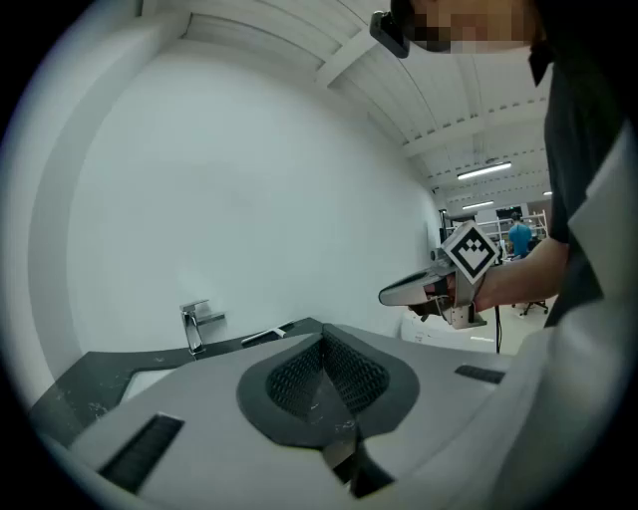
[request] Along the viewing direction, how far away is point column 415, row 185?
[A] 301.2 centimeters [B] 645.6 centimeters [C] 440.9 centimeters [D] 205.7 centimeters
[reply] D
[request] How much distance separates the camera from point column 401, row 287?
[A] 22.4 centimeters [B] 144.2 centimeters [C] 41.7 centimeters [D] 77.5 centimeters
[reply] A
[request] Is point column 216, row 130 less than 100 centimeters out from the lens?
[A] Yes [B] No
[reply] A
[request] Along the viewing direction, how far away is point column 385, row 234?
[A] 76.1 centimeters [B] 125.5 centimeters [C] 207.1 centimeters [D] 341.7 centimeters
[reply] B
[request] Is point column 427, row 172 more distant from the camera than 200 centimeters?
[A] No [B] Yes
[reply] B
